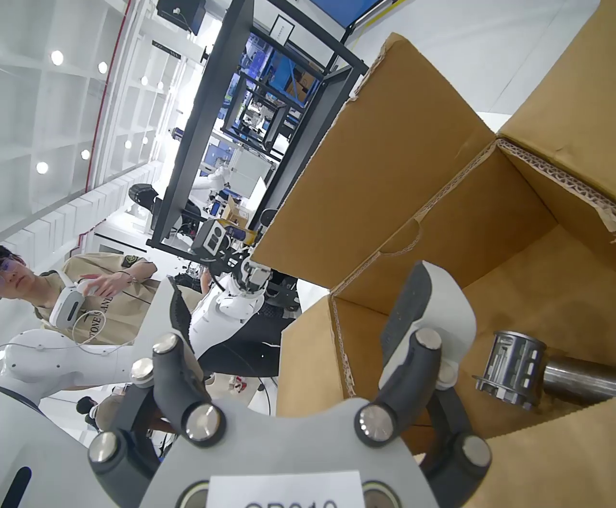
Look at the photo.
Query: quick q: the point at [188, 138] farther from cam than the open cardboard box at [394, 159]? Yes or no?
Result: Yes.
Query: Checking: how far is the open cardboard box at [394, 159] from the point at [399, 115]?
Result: Around 3.4 cm, point to point.
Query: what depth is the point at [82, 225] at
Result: Somewhere near 382.7 cm.
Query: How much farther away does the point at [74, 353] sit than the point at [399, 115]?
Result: Depth difference is 27.1 cm.
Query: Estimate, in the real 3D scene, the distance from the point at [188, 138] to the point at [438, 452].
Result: That's roughly 77.6 cm.
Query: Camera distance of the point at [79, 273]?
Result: 81.1 cm.
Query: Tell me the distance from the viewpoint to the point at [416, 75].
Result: 15.2 cm, roughly.
